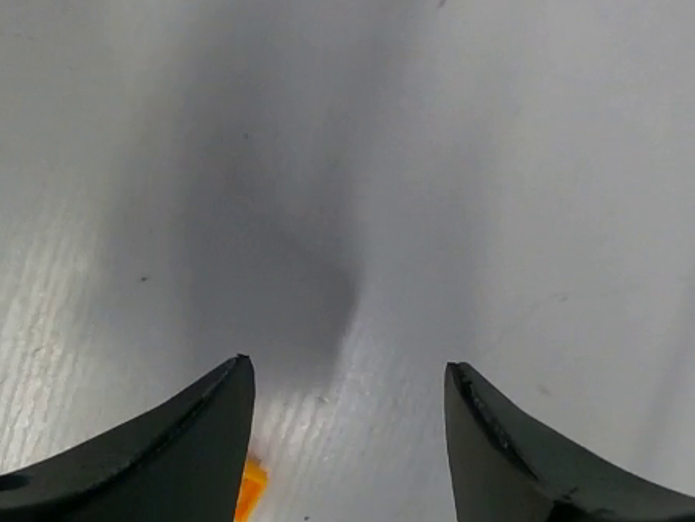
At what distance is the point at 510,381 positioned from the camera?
21.5 cm

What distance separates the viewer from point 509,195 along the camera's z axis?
207mm

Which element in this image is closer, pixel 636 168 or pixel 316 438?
pixel 316 438

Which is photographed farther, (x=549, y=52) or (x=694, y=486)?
(x=694, y=486)

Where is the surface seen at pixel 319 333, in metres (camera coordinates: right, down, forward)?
(-0.009, 0.023, 0.195)

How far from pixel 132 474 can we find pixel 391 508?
0.15 m

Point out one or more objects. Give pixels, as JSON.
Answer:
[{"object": "loose orange lego", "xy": [250, 489]}]

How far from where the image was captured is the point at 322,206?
191 mm

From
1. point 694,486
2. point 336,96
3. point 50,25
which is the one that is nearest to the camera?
point 50,25

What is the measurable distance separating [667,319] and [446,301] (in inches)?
3.71

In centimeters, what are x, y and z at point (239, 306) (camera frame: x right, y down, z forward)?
(-3.3, 1.4, 18.7)

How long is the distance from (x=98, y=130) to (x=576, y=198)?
155mm

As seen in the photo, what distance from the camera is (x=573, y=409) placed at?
8.78 inches

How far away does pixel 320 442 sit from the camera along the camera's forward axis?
0.20 metres

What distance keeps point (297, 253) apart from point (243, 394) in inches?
2.34

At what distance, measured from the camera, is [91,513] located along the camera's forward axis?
67 millimetres

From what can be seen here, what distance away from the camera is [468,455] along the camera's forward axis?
11.6 centimetres

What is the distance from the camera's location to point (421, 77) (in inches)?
7.70
